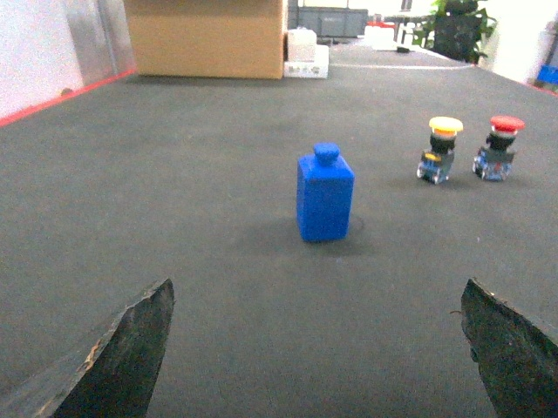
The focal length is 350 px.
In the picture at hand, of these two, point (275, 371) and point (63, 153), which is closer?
point (275, 371)

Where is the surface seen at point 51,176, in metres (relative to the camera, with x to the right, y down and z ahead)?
(-0.321, -0.058, 0.478)

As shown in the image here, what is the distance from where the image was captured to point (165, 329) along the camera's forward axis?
94mm

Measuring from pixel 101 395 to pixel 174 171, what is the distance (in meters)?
0.45

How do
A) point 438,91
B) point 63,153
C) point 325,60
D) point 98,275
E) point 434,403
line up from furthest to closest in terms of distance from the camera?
point 325,60, point 438,91, point 63,153, point 98,275, point 434,403

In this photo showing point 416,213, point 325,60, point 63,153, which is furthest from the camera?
point 325,60

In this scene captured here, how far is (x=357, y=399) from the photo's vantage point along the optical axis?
0.732 feet

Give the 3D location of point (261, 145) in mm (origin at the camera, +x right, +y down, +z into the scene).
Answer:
(-42, -120, 580)

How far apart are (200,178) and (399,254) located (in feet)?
0.91

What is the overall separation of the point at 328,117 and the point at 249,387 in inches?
24.03

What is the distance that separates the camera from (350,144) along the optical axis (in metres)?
0.59

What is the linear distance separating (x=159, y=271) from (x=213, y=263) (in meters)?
0.05

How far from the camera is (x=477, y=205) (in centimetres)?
41.8

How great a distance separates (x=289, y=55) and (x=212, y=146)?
2.209 feet

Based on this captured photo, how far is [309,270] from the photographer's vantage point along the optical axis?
316mm

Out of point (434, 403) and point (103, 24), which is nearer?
point (434, 403)

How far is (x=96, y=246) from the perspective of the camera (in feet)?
1.13

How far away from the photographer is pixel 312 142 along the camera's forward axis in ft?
1.97

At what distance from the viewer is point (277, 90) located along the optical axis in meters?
0.95

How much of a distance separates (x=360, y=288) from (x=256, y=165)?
0.27 m

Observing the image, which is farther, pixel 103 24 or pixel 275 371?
pixel 103 24

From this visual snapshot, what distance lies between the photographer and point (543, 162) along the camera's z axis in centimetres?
53.2

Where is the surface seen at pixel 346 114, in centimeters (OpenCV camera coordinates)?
(12.9, -22.5, 75.9)
